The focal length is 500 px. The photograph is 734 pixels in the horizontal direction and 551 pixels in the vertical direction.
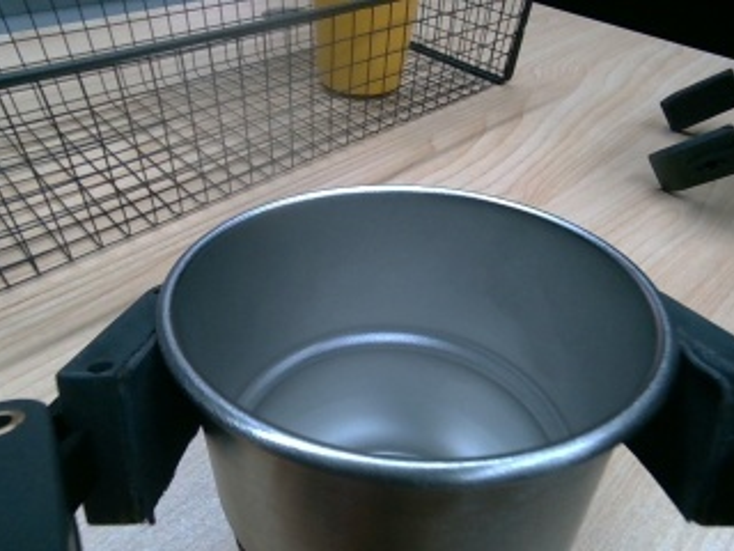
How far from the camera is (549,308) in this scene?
0.099 m

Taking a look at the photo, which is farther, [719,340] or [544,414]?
[544,414]

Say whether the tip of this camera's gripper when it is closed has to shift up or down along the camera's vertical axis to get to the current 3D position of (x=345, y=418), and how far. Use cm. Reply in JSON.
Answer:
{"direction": "down", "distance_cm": 2.9}

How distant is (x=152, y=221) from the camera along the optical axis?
0.764ft

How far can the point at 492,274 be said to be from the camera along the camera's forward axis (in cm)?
10.8

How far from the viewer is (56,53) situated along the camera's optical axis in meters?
0.372

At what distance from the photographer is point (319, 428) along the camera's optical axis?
12.3 cm

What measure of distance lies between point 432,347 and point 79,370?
0.273ft

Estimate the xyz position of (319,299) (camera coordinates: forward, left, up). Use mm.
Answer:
(116, 11, -6)

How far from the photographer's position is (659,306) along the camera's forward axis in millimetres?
75

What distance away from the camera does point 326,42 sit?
32.1cm

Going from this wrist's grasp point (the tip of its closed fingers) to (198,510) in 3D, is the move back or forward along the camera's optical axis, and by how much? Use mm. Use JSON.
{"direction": "forward", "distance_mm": 27}

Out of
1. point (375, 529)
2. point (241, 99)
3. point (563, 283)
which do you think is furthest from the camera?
point (241, 99)

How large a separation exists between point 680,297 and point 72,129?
0.334 m

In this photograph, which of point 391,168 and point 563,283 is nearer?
point 563,283

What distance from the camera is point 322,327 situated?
0.396 feet

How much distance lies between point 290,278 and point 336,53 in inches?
10.21

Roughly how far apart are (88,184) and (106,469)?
22.7 centimetres

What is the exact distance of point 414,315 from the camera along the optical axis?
0.124m

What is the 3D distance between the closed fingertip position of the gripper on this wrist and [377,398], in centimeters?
2.9

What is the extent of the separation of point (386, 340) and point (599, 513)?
0.277 feet

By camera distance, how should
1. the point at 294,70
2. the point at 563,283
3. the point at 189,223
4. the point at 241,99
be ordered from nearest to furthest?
the point at 563,283
the point at 189,223
the point at 241,99
the point at 294,70

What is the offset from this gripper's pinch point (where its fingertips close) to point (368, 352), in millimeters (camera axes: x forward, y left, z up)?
(15, 5, -12)

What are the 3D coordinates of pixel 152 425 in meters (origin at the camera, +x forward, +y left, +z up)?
(0.071, 0.031, -0.022)

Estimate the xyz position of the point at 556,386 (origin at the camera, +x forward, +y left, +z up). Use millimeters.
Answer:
(98, -37, -22)
